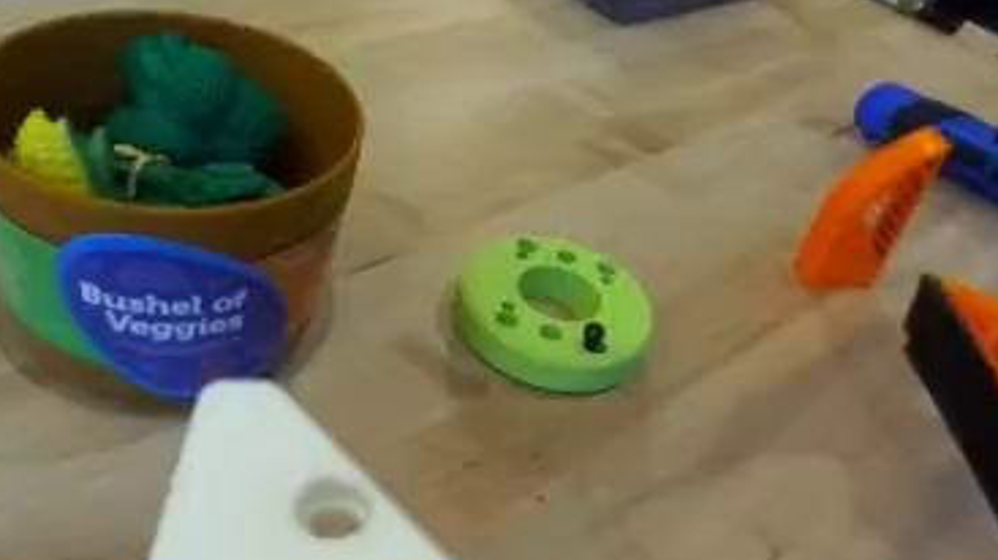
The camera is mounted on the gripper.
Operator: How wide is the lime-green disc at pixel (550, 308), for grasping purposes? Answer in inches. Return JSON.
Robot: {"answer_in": 3.5}
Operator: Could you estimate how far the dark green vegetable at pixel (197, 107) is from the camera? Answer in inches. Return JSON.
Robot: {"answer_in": 14.5}
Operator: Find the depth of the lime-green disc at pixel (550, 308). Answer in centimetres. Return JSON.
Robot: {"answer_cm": 45.0}
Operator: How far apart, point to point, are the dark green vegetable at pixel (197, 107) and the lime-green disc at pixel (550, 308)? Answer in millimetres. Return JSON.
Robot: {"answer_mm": 179}
